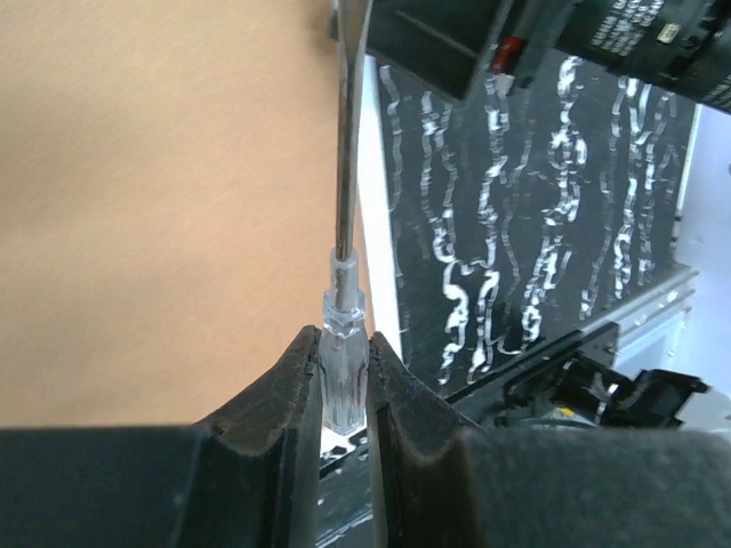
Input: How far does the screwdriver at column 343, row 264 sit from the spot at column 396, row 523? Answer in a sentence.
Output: The segment joining the spot at column 396, row 523 and the screwdriver at column 343, row 264 has a length of 70 mm.
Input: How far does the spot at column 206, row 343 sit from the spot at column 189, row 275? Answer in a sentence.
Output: The segment joining the spot at column 189, row 275 and the spot at column 206, row 343 has a length of 42 mm.
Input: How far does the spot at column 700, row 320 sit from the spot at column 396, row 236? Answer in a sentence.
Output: The segment joining the spot at column 396, row 236 and the spot at column 700, row 320 has a length of 584 mm.
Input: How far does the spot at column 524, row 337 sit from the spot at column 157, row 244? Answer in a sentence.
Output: The segment joining the spot at column 157, row 244 and the spot at column 524, row 337 has a length of 380 mm.
